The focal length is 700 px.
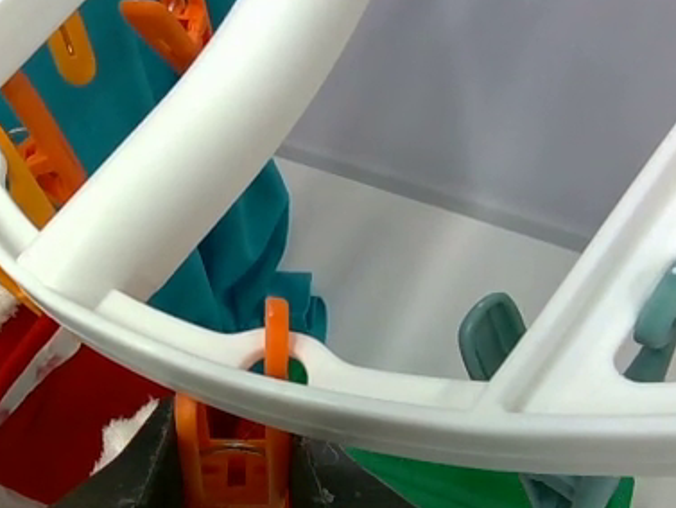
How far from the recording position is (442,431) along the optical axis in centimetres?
9.5

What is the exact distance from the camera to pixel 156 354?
4.20 inches

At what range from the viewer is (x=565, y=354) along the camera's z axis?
10.2 cm

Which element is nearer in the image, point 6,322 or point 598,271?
point 598,271

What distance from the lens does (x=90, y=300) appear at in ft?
0.389

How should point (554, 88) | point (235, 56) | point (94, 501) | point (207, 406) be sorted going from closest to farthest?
point (94, 501) → point (207, 406) → point (235, 56) → point (554, 88)

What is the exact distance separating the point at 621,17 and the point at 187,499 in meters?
0.537

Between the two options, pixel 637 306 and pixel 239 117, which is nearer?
pixel 637 306

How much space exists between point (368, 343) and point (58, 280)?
51.2cm

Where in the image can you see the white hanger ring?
(192, 119)

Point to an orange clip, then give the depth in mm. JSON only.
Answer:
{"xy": [234, 435], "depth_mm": 122}

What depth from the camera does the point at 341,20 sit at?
5.94 inches

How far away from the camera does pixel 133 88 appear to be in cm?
37.1

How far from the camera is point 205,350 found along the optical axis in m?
0.108

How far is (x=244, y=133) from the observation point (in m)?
0.139

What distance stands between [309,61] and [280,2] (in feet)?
0.041

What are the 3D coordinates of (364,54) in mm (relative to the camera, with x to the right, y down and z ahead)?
(23, -186, 686)

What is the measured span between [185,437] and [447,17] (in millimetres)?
565

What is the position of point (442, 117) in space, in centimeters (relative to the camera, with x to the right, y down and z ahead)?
(9.5, -12.6, 69.1)
